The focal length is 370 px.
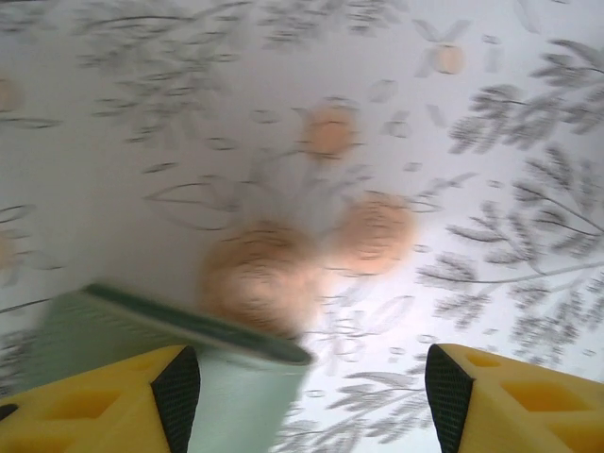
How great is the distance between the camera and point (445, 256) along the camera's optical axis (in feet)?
0.45

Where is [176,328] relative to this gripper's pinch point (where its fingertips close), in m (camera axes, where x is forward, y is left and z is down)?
(0.007, 0.037, -0.006)

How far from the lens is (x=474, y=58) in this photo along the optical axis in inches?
4.93

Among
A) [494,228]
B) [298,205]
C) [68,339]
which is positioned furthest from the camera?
[494,228]

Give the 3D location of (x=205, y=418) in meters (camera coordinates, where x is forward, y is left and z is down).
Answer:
(0.104, 0.029, 0.055)

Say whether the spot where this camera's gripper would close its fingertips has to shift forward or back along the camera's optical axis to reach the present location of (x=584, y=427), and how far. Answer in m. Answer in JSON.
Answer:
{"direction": "back", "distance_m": 0.038}

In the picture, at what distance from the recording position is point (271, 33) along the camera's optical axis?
0.354 ft

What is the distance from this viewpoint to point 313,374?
133 mm

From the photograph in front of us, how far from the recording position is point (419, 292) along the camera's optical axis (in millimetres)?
138

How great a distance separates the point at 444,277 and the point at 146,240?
4.15 inches

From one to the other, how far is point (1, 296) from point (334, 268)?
0.326ft

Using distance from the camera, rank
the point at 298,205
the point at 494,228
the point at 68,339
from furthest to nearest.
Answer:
1. the point at 494,228
2. the point at 298,205
3. the point at 68,339

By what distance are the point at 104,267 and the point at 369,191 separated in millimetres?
87

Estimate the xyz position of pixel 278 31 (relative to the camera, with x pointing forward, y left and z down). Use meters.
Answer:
(0.108, 0.008, -0.058)

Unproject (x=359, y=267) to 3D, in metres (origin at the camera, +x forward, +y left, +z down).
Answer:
(0.129, -0.019, 0.014)

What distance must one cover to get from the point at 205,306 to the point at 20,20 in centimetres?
9.1

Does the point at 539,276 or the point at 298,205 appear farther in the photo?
the point at 539,276

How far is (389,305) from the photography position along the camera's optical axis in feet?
0.44

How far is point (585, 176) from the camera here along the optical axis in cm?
14.7

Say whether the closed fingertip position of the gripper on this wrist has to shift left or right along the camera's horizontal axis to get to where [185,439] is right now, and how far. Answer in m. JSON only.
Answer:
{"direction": "left", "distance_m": 0.030}

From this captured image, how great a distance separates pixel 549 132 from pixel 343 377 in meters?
0.12

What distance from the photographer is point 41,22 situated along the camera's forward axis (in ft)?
0.31

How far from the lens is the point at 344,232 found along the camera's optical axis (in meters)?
0.12

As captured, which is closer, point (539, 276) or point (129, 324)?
point (129, 324)

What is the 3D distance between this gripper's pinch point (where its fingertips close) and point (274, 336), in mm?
35

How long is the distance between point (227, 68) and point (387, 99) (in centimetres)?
5.2

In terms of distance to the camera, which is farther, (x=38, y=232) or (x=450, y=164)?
(x=450, y=164)
